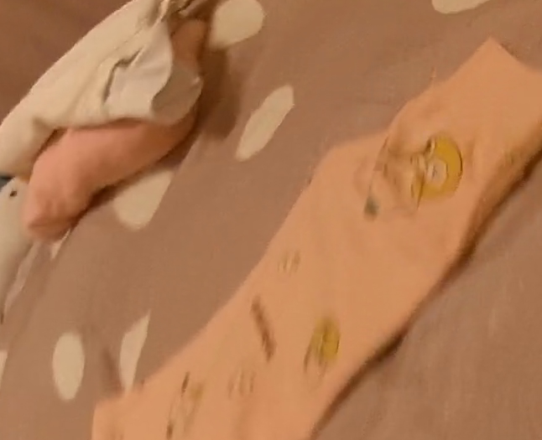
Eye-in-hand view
How far does the camera sit from the point at (299,106)?
A) 31 cm
B) 63 cm
C) 8 cm
D) 15 cm
Answer: A
Which is at a greater distance from the camera, the point at (346,106) or the point at (476,93)?
A) the point at (476,93)
B) the point at (346,106)
Answer: B
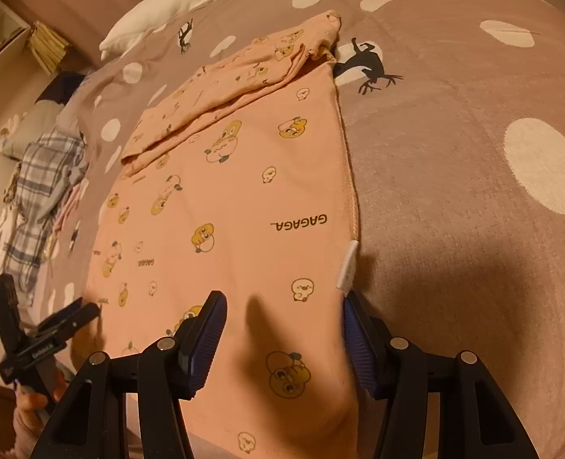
How far does the camera sit from the point at (287,445)?
A) 8 cm
B) 4 cm
C) 37 cm
D) 17 cm
Answer: A
Which is at a greater distance from the camera, the point at (353,263) or the point at (361,323)?
A) the point at (361,323)
B) the point at (353,263)
Answer: B
